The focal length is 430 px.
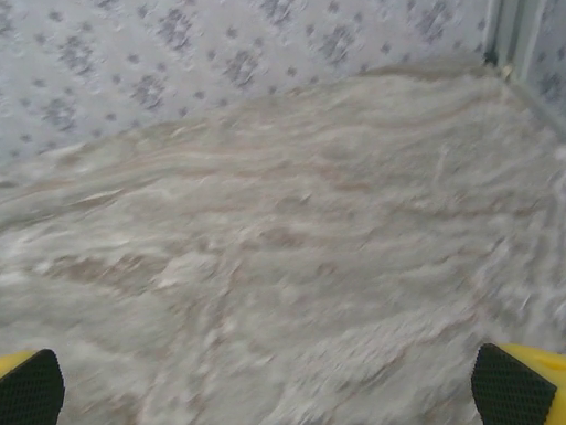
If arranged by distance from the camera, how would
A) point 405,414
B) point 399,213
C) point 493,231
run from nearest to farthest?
point 405,414, point 493,231, point 399,213

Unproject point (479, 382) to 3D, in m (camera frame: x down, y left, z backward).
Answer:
(0.037, -0.043, -0.096)

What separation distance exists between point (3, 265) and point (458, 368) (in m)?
0.409

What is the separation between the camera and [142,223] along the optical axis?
414 millimetres

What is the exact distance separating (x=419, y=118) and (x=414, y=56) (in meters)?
0.126

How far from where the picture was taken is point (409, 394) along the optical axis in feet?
0.895

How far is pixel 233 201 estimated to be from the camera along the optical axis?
413 millimetres

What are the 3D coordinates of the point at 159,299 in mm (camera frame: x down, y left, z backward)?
(72, 102, -352)

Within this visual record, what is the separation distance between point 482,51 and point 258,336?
17.40 inches

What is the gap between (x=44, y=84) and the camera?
482mm

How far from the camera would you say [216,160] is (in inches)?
18.05

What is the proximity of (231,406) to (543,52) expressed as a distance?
48.2 cm

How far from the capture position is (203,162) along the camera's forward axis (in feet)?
1.507

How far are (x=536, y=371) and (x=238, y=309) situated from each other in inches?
10.68

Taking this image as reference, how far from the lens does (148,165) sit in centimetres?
47.4

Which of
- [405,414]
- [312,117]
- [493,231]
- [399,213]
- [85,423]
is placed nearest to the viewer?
[405,414]

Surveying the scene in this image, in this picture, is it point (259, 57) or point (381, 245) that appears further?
point (259, 57)

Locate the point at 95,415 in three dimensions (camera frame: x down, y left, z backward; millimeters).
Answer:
(142, 131, -296)

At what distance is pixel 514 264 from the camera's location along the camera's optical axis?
32.0 cm

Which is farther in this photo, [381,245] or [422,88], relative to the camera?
[422,88]

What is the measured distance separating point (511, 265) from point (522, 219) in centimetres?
4.7

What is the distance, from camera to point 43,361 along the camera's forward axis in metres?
0.086

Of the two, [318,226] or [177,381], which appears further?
[318,226]
